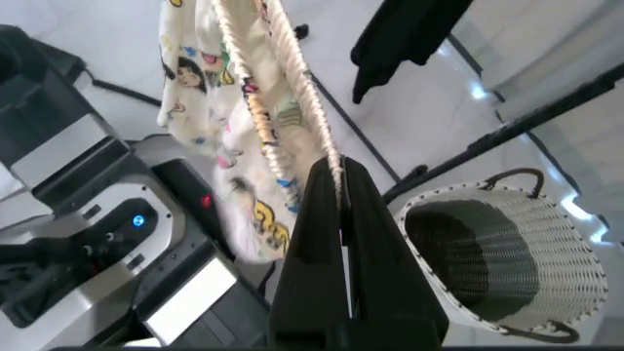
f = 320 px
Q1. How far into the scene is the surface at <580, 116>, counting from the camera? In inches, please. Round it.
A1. 47 in.

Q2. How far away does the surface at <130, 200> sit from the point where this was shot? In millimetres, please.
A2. 504 mm.

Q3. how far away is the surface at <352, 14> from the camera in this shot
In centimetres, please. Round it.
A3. 137 cm.

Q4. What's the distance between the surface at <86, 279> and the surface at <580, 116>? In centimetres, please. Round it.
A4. 159 cm.

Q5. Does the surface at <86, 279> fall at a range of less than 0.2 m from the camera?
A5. No.

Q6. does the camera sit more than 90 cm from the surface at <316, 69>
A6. Yes.

